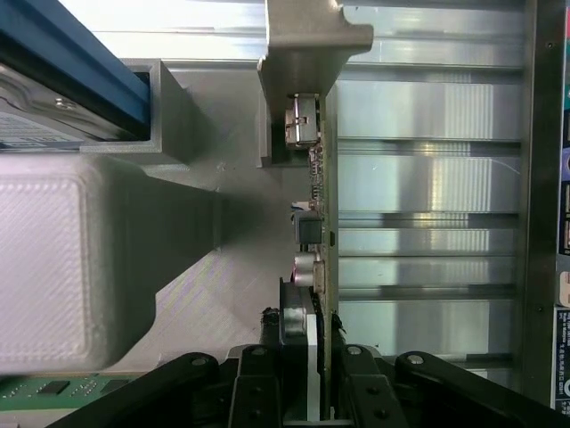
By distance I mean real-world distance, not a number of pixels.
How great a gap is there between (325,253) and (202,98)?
112 millimetres

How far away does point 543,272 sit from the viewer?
0.177 metres

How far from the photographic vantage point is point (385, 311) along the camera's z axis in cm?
19.2

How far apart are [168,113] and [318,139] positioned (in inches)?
2.91

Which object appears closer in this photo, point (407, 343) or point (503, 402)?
point (503, 402)

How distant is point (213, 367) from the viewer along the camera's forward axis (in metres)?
0.098

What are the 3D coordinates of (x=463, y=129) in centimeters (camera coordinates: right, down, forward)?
(9.7, -4.8, 18.9)

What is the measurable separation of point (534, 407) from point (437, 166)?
0.440 feet

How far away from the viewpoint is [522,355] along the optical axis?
183 mm

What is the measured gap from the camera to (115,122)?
0.120 metres

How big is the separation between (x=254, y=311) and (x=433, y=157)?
0.417 feet

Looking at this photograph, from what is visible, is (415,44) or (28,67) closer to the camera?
(28,67)

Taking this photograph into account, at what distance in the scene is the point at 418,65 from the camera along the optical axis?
0.187m

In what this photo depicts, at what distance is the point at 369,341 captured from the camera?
0.192 metres

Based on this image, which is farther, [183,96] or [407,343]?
[407,343]

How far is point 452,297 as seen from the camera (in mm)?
193

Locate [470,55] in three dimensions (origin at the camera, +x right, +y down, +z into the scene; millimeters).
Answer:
(101, -88, 187)
